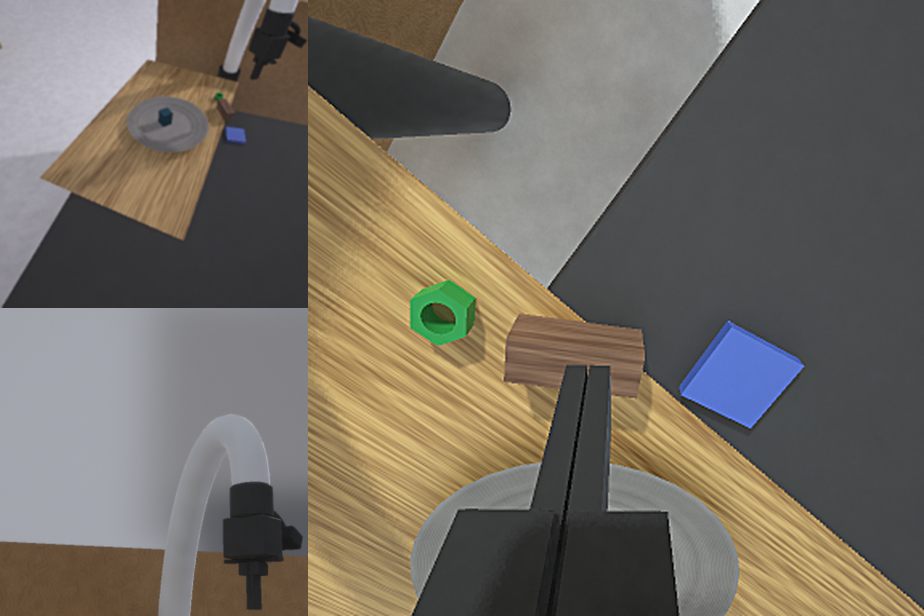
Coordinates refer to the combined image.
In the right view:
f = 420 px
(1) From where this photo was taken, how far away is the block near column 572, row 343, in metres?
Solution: 0.234 metres
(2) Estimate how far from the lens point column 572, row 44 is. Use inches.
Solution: 29.8 inches
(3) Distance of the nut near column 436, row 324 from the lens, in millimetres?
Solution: 254 millimetres
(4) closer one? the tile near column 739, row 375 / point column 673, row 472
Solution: the tile near column 739, row 375
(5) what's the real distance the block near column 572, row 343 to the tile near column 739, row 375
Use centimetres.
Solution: 11.4 centimetres
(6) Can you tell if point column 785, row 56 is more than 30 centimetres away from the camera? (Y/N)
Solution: N
